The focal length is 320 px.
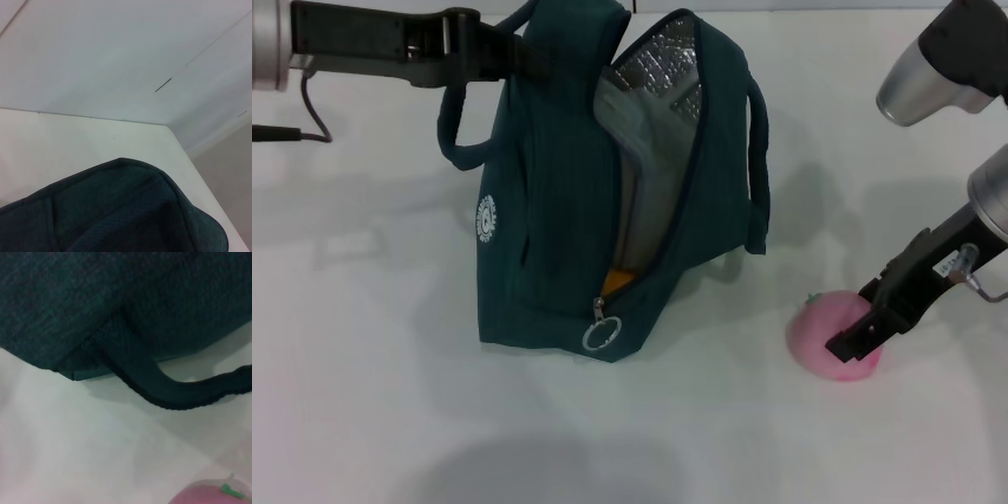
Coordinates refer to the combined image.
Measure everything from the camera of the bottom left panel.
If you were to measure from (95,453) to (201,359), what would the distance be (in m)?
0.110

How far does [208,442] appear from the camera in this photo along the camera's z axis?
22.5 centimetres

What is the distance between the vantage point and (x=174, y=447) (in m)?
0.231

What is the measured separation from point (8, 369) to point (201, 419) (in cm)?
17.9

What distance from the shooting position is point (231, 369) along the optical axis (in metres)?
0.229

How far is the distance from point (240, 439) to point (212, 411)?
0.088 feet

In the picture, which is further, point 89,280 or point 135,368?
point 135,368

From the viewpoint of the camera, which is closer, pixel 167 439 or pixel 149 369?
pixel 149 369

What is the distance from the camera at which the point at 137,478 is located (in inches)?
9.24

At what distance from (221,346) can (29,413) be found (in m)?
0.168

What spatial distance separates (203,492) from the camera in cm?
21.0

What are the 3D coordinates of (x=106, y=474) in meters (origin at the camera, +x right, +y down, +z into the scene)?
(-0.015, 0.073, 0.243)

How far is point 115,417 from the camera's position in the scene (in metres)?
0.252

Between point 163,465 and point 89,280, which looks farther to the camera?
point 163,465

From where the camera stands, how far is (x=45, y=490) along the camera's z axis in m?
0.255

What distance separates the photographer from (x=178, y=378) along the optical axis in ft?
0.785

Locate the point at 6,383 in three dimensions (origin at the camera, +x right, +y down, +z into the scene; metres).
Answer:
(-0.107, 0.005, 0.293)

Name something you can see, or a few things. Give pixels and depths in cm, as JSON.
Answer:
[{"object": "peach", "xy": [209, 494], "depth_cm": 20.5}]
